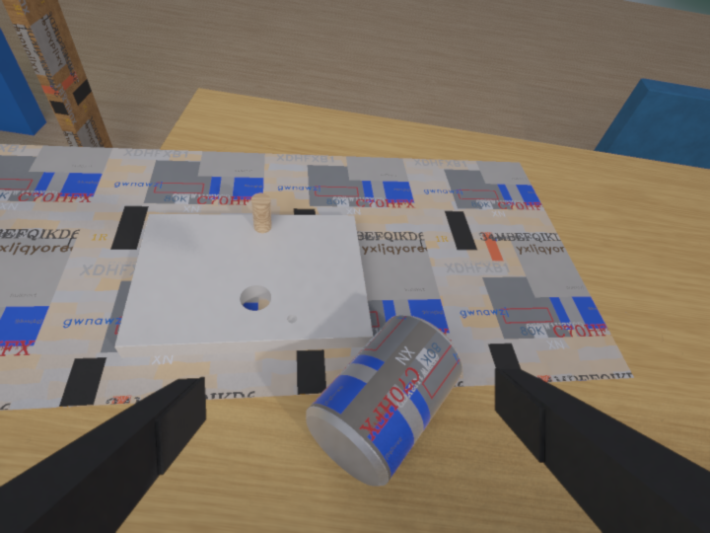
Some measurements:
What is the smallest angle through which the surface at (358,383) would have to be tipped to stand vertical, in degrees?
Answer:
64°.
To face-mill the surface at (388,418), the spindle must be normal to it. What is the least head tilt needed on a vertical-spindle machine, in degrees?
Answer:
22°.
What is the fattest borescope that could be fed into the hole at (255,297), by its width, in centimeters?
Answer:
2.8 cm.
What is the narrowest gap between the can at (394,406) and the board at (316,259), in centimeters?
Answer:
0.9 cm.
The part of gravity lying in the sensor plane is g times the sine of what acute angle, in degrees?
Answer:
40°.
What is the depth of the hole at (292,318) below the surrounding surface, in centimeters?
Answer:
0.5 cm.
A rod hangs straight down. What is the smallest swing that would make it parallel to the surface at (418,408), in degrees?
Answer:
45°.
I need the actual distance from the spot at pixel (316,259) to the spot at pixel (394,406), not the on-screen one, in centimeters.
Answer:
18.5 cm.
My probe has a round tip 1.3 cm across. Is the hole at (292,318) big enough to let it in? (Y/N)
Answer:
N.
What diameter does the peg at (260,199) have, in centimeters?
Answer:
1.8 cm.
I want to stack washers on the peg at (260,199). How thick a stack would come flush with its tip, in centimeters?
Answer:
3.8 cm.
